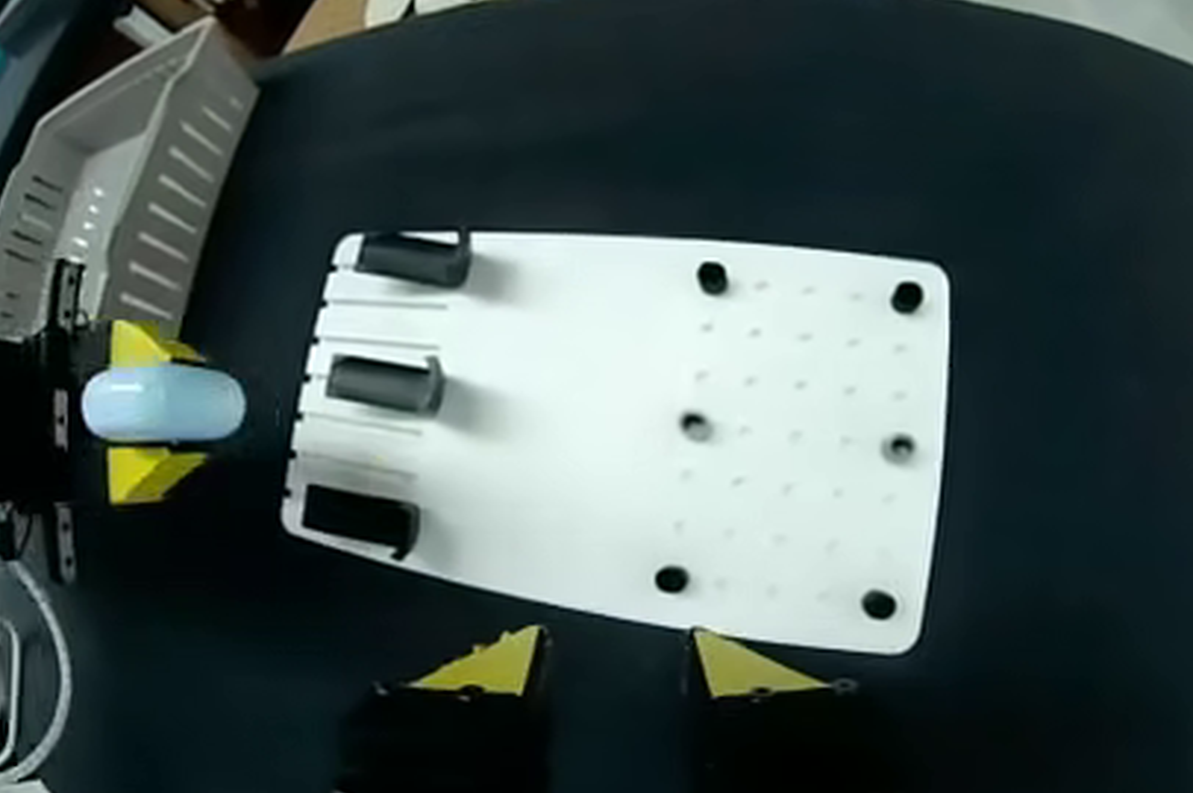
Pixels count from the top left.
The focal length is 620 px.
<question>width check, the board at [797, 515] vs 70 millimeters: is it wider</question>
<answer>yes</answer>
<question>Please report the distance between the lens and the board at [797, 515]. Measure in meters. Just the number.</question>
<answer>0.228</answer>
